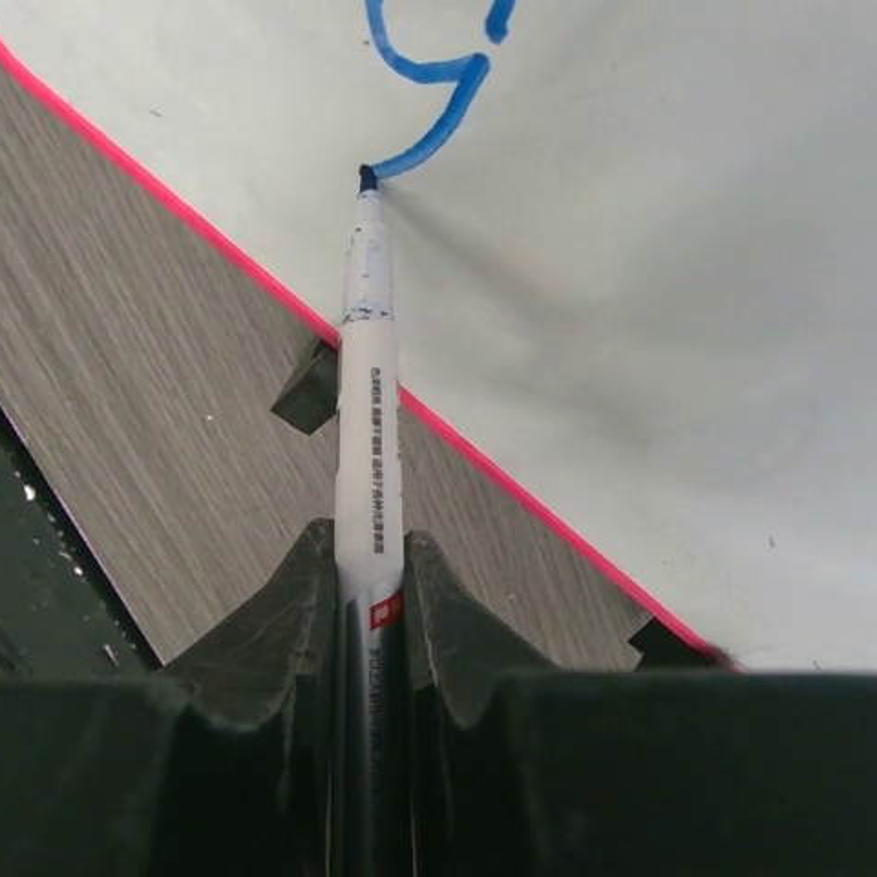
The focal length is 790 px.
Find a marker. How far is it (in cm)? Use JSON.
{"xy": [368, 839], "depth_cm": 9.4}
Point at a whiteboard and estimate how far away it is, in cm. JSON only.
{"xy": [782, 223], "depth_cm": 11.4}
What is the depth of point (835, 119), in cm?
9.8
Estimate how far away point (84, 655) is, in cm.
27.8
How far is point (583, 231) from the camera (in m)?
0.134
